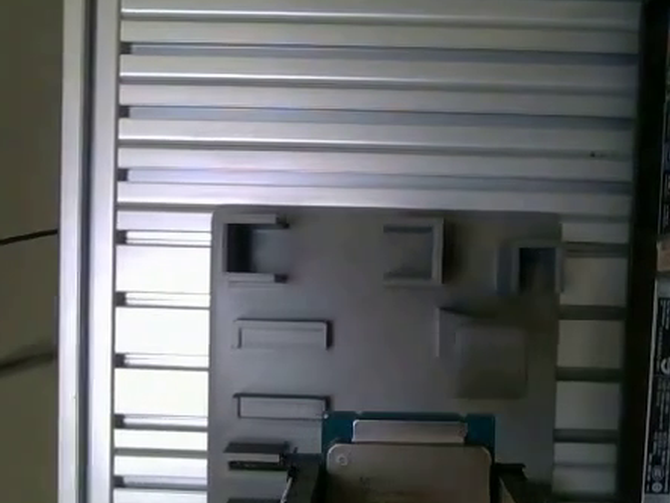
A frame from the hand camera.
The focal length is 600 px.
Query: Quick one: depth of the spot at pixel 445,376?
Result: 36.5cm
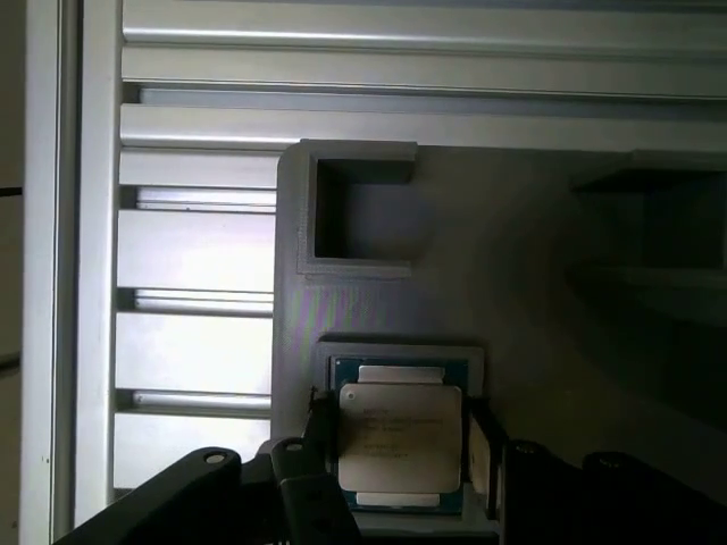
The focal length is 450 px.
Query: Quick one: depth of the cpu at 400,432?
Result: 15.4cm
